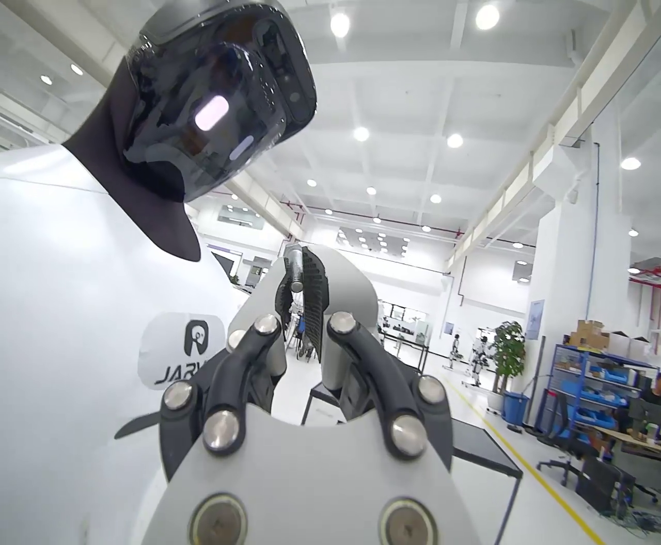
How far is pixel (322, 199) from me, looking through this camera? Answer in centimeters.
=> Approximately 826.7 cm.
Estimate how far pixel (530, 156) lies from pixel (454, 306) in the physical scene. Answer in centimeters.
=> Approximately 417.6 cm.
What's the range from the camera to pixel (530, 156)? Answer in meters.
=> Approximately 4.902 m.
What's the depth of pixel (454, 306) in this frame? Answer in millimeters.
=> Approximately 7121 mm.
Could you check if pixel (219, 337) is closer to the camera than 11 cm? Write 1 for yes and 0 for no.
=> 0
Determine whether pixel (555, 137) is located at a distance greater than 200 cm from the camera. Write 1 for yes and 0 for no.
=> 1
